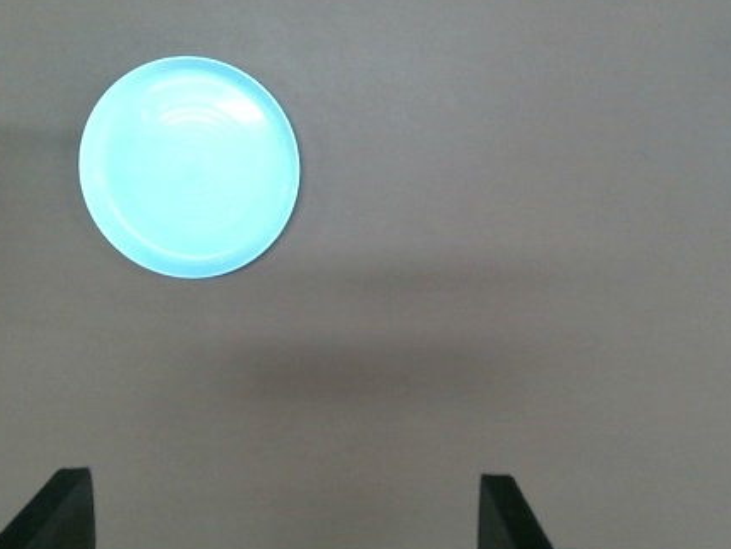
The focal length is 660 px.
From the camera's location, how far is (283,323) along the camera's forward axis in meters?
0.591

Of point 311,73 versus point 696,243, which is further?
point 696,243

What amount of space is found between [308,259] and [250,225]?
0.059 metres

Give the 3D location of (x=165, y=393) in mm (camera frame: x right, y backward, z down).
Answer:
(-183, -597, 108)

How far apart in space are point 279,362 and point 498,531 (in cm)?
47.7

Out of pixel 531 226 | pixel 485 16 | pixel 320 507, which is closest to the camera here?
pixel 485 16

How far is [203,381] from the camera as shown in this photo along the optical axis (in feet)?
1.957

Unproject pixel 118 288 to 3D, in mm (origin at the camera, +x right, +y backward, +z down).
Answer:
(-221, -577, 12)

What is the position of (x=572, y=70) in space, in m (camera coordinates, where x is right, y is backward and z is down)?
(0.176, -0.564, -0.175)

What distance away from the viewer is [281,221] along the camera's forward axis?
0.564 m

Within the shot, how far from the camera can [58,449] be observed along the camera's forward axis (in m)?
0.601

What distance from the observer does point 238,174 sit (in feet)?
1.838

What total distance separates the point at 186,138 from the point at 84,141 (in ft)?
0.280

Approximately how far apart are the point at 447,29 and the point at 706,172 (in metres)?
0.260

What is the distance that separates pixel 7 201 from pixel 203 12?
0.237 metres

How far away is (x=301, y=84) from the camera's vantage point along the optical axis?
554 mm

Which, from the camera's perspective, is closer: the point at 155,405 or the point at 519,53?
the point at 519,53

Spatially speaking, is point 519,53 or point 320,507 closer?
point 519,53

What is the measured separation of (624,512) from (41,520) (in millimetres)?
628

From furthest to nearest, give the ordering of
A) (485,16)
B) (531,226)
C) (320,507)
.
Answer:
(320,507) → (531,226) → (485,16)

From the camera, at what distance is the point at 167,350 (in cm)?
59.0

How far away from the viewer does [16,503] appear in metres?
0.608

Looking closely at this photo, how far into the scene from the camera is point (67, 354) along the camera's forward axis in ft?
1.919
